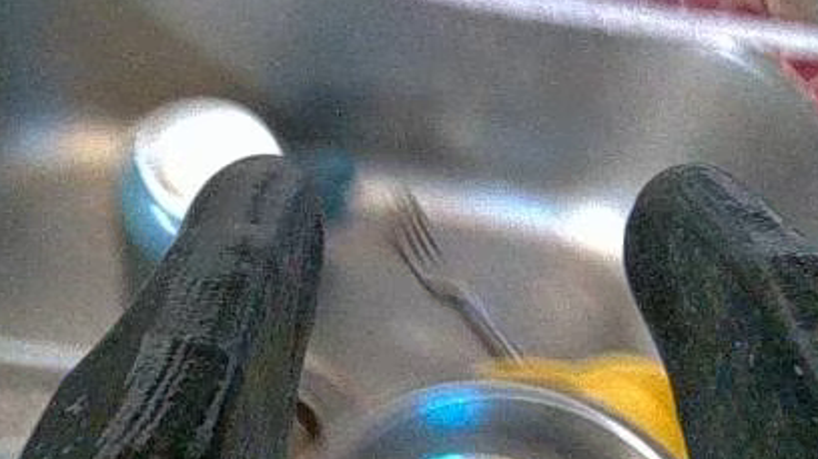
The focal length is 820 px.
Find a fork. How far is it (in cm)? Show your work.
Location: (414, 239)
Opposite edges: (396, 209), (495, 355)
Span in the image = √((495 − 396)² + (355 − 209)²) = 176 px
True span ≈ 8.7 cm
Depth = focal length × true span ÷ span in the image = 820 × 8.7 ÷ 176 = 40.5 cm
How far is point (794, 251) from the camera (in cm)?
7.8
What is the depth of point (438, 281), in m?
0.393
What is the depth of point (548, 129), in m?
0.391
